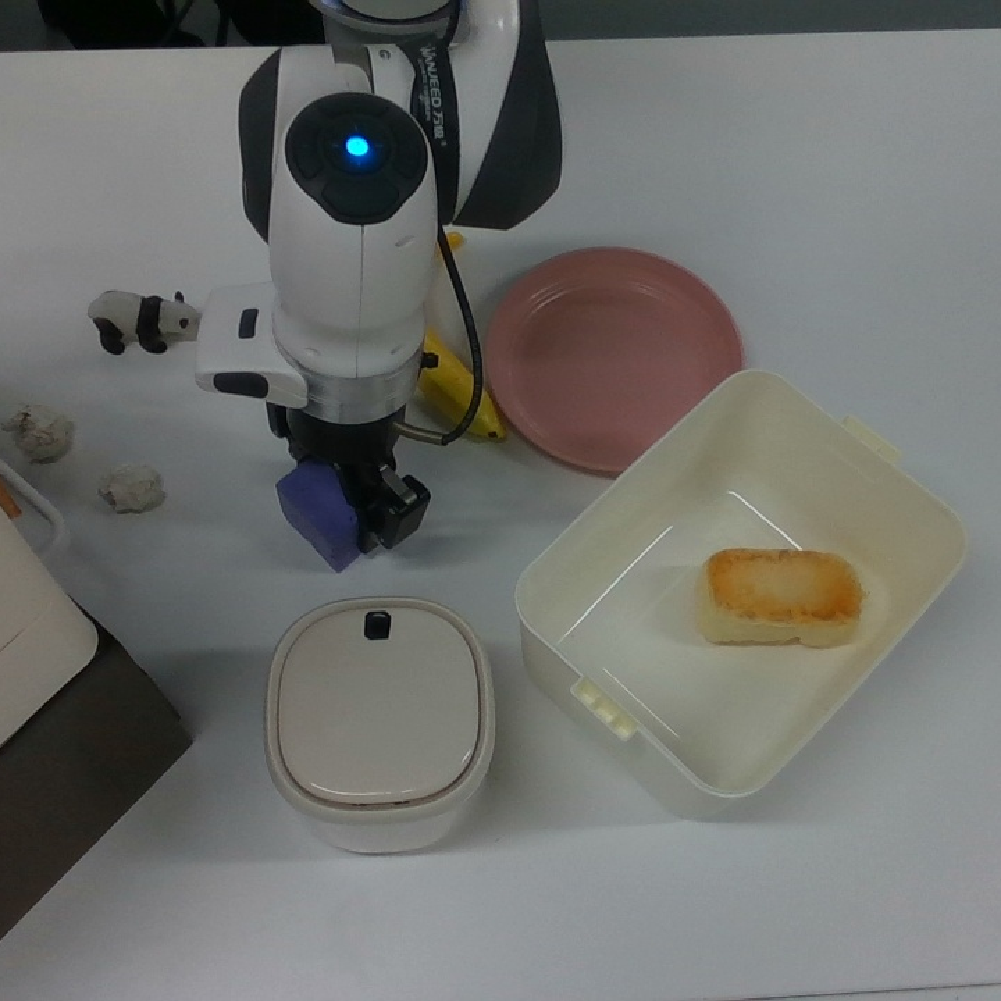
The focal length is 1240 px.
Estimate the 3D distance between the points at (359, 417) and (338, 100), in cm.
18.7
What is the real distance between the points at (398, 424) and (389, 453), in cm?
2.7
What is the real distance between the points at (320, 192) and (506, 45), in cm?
16.4
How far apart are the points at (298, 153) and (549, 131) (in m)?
0.16
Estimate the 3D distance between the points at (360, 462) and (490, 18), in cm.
27.0
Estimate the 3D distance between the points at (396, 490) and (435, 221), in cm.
21.5
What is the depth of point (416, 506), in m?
0.80
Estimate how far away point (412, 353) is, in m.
0.70
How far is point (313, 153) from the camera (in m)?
0.59
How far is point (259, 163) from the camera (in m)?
0.65
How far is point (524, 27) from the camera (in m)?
0.68
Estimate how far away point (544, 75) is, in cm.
68.0
